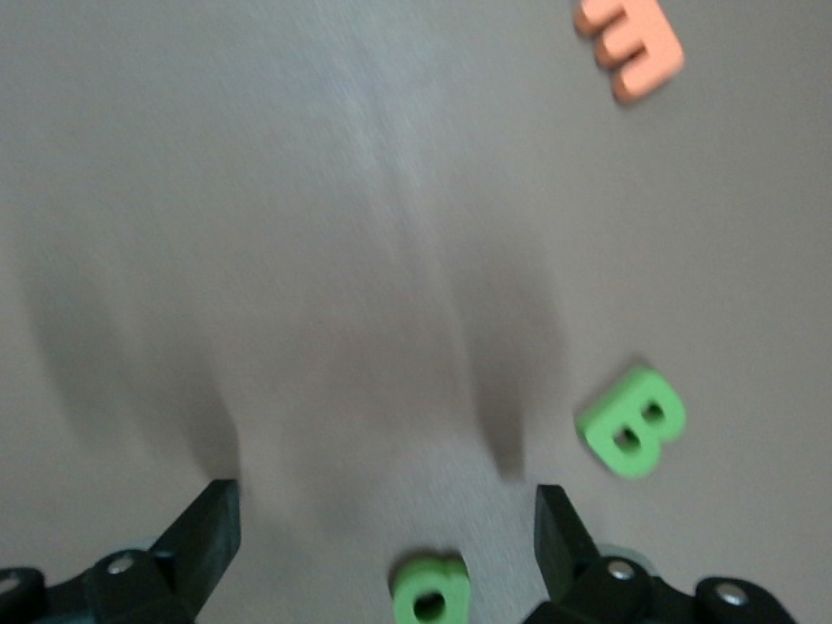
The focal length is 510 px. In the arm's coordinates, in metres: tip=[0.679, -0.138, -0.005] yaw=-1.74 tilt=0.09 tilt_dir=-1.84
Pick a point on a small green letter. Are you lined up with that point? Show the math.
Small green letter: pixel (640, 415)
Going straight down, the gripper lands at: (388, 507)
Error right in the image ~ 0.080 m
Error up in the image ~ 0.030 m
Image right, in the arm's axes = (cos(yaw), sin(yaw)) = (cos(-1.74), sin(-1.74)) = (-0.168, -0.986)
Image up, in the arm's axes = (-sin(yaw), cos(yaw)) = (0.986, -0.168)
Move = error right * image right + error up * image up = 0.080 * (-0.168, -0.986) + 0.030 * (0.986, -0.168) = (0.016, -0.084) m
New position = tip + move = (0.679, -0.138) + (0.016, -0.084) = (0.695, -0.222) m
Distance to move = sqrt(0.016**2 + (-0.084)**2) = 0.086 m
Lined up (within 0.02 m)? 0.086 >= 0.02, so no
